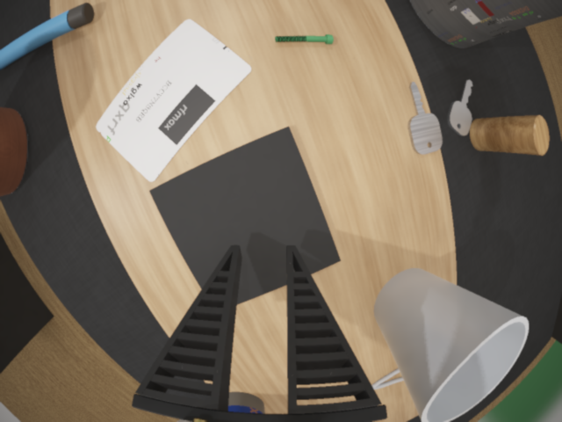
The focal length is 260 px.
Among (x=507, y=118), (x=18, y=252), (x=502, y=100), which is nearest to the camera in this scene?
(x=507, y=118)

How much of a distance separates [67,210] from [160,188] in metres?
0.079

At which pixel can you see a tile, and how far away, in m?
(248,214), 0.138 m

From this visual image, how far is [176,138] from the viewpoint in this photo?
129 mm

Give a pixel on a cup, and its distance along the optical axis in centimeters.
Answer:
(444, 339), 9.2 centimeters

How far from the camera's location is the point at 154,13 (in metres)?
0.110

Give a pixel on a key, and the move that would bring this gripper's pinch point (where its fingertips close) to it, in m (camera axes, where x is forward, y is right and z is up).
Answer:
(423, 127), offset (0.011, 0.101, 0.075)

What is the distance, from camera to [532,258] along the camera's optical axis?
0.195m

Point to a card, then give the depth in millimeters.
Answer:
[170, 98], 124 millimeters

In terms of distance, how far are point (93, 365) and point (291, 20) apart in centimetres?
185.3

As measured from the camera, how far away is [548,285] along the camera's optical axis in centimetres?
21.9

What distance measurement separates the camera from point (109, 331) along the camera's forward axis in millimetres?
153

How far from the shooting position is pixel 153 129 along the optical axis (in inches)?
4.98

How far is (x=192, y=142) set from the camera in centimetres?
13.2

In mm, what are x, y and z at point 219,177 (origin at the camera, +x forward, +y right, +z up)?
(132, -33, 18)

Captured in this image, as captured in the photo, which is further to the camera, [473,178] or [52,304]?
[52,304]

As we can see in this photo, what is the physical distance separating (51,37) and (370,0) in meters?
0.216

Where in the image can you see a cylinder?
[511,134]

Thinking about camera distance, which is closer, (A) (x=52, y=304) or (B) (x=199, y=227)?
(B) (x=199, y=227)

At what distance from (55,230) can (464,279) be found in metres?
0.328

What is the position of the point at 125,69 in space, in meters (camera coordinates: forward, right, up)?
(0.116, -0.093, 0.084)

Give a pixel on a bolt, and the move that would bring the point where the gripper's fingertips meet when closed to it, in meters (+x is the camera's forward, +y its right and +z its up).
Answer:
[306, 39], offset (-0.008, 0.023, 0.118)

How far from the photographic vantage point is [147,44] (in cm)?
11.5
